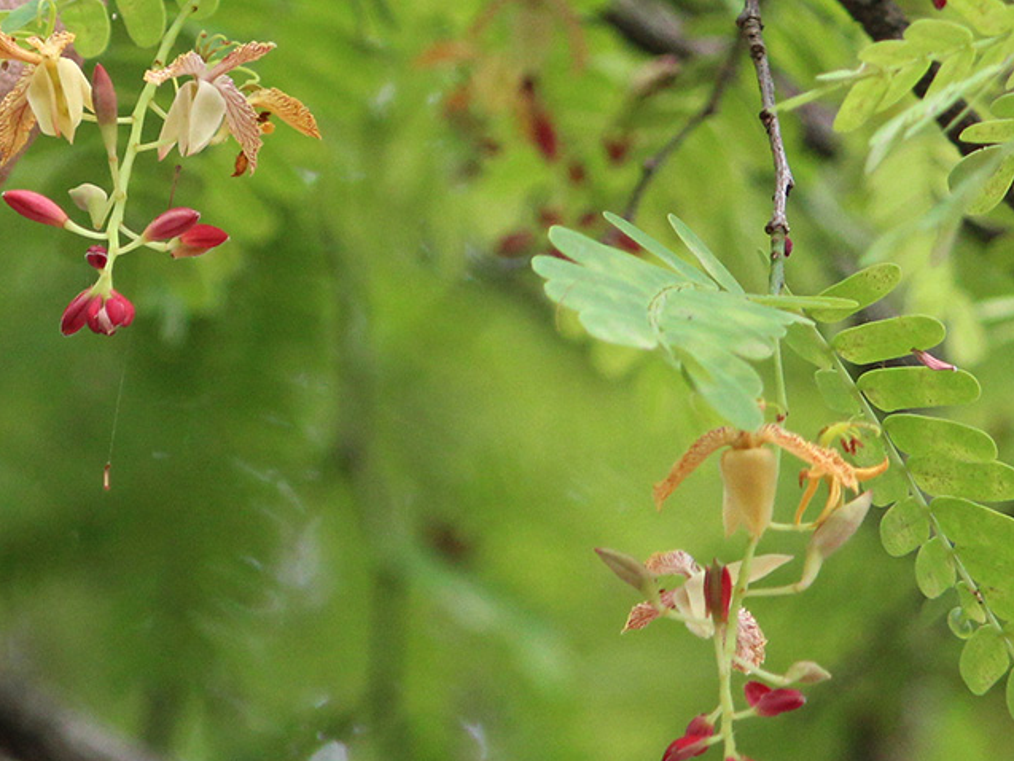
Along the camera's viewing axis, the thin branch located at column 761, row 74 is 31 centimetres out.
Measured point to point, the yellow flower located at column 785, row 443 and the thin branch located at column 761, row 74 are 5 centimetres apart.
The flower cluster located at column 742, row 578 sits 29 centimetres from the camera.
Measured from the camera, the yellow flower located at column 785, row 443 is 28 centimetres away.
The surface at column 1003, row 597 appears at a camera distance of 31 centimetres.
